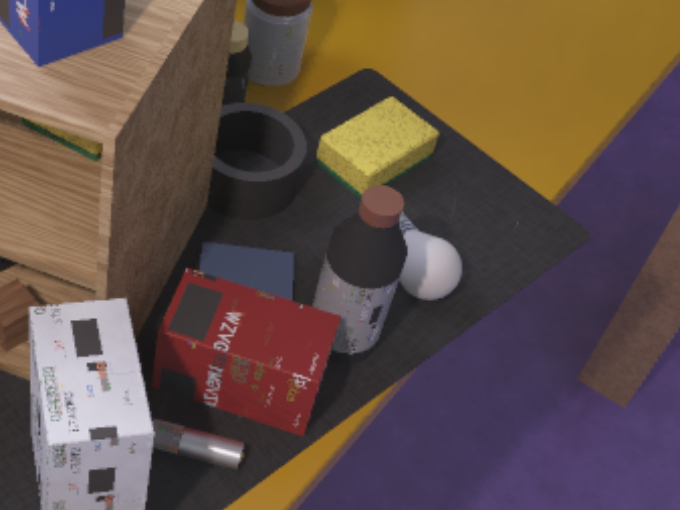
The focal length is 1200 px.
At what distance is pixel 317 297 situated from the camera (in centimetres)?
93.8

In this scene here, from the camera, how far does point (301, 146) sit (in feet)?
3.453

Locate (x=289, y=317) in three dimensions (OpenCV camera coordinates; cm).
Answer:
(-3.8, 4.6, 89.4)

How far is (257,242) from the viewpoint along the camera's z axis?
1034mm

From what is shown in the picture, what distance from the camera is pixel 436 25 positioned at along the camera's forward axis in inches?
50.39

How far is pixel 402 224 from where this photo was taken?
1.028 metres

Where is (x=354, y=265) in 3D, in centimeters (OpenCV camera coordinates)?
(1.0, 0.7, 88.3)

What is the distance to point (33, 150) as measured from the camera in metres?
0.859

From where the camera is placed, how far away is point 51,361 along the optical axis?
0.729m

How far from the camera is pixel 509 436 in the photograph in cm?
212.6

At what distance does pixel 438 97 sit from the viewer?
1.204m
